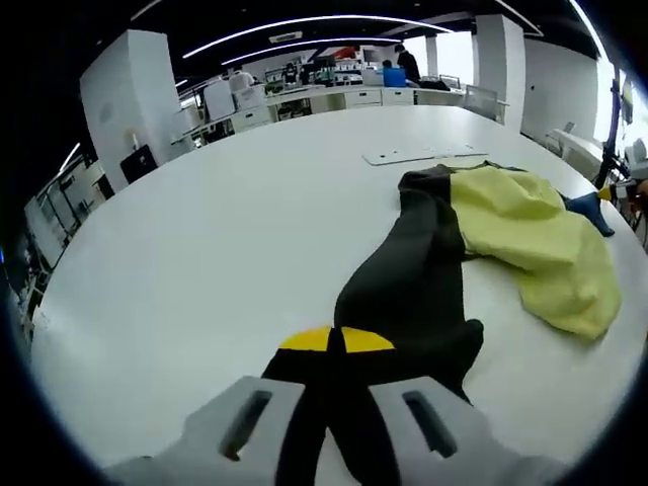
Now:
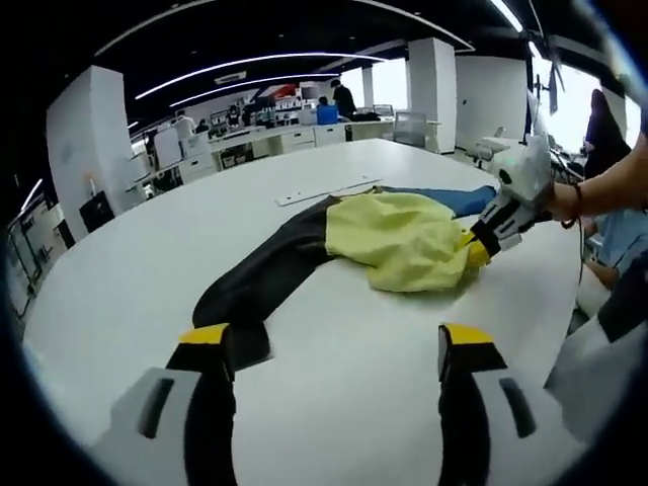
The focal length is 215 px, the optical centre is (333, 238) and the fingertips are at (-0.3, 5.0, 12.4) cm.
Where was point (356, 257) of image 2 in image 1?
[507, 257]
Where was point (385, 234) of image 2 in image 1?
[528, 230]
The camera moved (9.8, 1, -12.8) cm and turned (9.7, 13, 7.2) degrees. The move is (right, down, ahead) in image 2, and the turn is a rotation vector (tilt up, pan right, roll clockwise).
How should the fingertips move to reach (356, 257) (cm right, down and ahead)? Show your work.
In image 1: (507, 257)
Lens distortion: too large to triangulate
Estimated depth ≈ 30.6 cm
Right of the camera = (x - centre x) * depth / focal length = (356 - 333) * 30.6 / 215 = 3.3 cm
Down from the camera = (y - centre y) * depth / focal length = (257 - 238) * 30.6 / 215 = 2.7 cm
Offset = (right, down, depth) - fingertips = (3.3, 2.7, 30.6) - (-0.3, 5.0, 12.4) = (3.6, -2.3, 18.2) cm
Between the fingers? no
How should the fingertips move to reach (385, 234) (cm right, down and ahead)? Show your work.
In image 1: (528, 230)
Lens distortion: too large to triangulate
Estimated depth ≈ 35.3 cm
Right of the camera ≈ 8.7 cm
Down from the camera ≈ -0.7 cm
Offset = (right, down, depth) - fingertips = (8.7, -0.7, 35.3) - (-0.3, 5.0, 12.4) = (9.0, -5.7, 22.9) cm
Between the fingers? no
